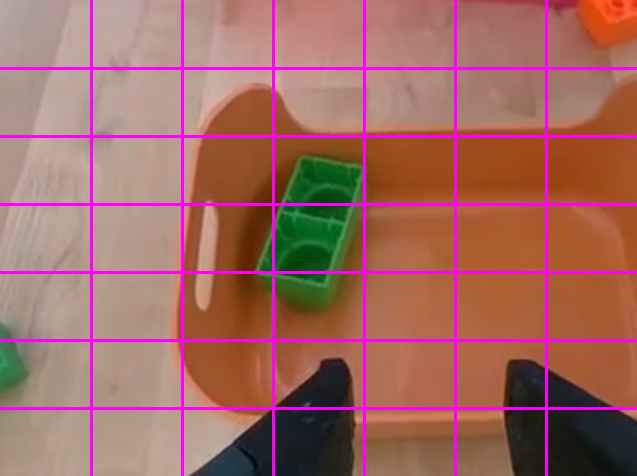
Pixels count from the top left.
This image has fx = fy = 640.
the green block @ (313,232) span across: 3.5 cm.
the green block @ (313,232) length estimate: 6.7 cm.
